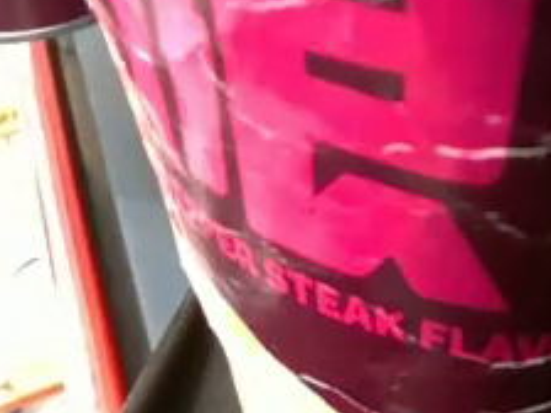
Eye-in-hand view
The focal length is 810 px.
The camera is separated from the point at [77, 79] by 29.3cm.
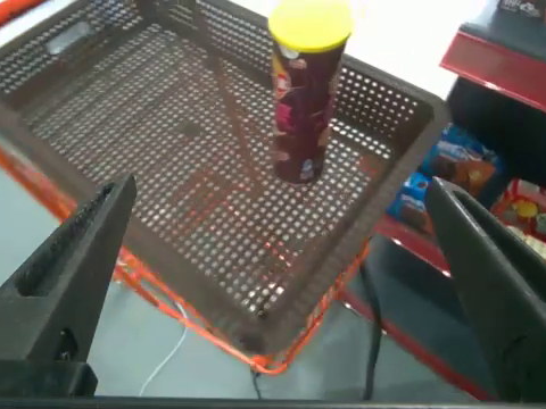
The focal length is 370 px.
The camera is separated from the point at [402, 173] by 38.2cm.
